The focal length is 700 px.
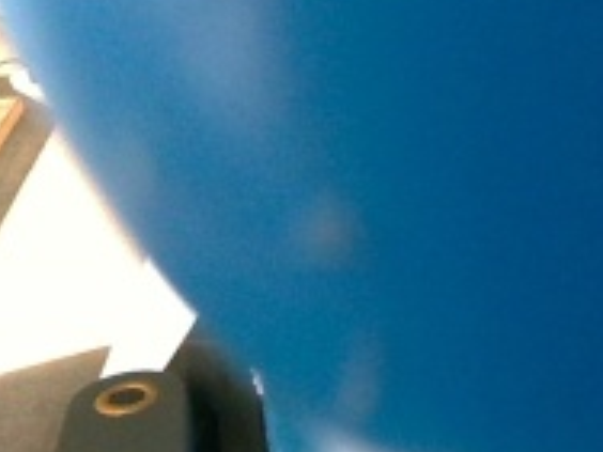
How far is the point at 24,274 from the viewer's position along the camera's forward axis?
1.355m

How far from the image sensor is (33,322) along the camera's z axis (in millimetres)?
1268

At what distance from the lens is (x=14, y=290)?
1333mm

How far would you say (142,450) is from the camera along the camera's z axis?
7.7 cm

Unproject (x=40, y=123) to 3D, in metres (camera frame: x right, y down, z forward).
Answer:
(-0.579, -0.232, 1.694)

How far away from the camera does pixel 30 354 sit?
122.2 centimetres

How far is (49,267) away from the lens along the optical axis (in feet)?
4.450

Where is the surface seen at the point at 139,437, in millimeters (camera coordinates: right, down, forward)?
(-17, 23, 79)

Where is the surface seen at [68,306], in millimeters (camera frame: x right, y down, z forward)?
(-392, 139, 1281)

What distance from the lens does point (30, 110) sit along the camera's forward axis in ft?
5.735

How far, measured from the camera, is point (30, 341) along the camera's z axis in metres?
1.239

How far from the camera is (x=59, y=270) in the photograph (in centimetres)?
134.8
